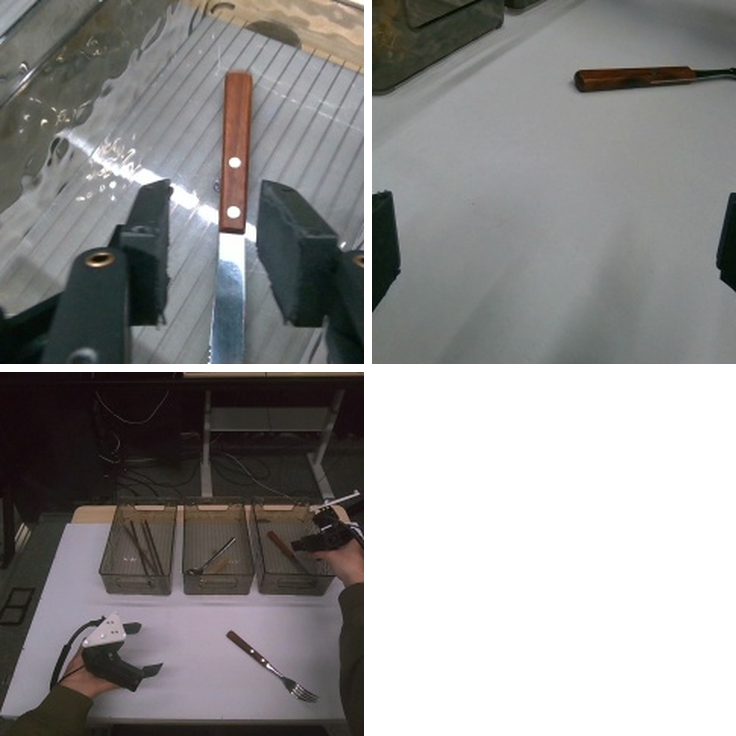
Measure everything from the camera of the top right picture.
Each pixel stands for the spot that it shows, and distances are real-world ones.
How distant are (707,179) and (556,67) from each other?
139 millimetres

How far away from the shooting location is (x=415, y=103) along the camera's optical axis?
0.205 m

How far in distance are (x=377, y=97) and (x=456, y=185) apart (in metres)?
0.093

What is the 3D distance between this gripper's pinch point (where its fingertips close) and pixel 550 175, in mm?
69

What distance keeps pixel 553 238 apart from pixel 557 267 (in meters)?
0.015

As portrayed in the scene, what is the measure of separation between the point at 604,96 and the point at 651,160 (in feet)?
0.217

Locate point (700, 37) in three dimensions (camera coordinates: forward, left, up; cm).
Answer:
(33.5, -14.4, 14.3)

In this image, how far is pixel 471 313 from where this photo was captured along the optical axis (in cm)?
12.6

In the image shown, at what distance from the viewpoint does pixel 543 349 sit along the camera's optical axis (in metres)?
0.122

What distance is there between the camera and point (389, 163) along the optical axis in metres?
0.170

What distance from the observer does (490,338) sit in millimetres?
121

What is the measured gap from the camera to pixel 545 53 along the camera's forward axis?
27.2 centimetres

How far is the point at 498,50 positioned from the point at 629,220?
0.587ft

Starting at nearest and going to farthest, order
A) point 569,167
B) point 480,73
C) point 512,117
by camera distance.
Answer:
1. point 569,167
2. point 512,117
3. point 480,73

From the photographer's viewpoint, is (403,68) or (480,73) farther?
(480,73)

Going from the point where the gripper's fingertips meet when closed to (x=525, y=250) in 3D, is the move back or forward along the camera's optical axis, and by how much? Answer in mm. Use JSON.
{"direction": "forward", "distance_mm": 34}

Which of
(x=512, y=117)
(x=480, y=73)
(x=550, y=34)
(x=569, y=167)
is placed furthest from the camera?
(x=550, y=34)

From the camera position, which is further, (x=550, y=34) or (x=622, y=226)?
(x=550, y=34)

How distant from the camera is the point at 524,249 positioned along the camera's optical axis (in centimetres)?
14.8

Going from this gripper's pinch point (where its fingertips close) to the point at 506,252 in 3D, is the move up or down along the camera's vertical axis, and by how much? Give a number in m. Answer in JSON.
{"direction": "down", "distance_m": 0.024}

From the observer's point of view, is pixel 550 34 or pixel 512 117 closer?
pixel 512 117

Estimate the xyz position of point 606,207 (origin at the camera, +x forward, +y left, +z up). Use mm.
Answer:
(173, -27, -13)

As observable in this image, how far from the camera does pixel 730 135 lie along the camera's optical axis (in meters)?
0.231

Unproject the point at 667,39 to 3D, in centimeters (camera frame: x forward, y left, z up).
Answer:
(32.1, -10.7, 13.5)

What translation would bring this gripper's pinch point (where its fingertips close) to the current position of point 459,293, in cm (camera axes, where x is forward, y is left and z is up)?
(1.6, 3.9, -3.8)

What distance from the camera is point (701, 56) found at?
30.7 cm

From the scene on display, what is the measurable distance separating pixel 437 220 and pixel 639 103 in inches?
6.49
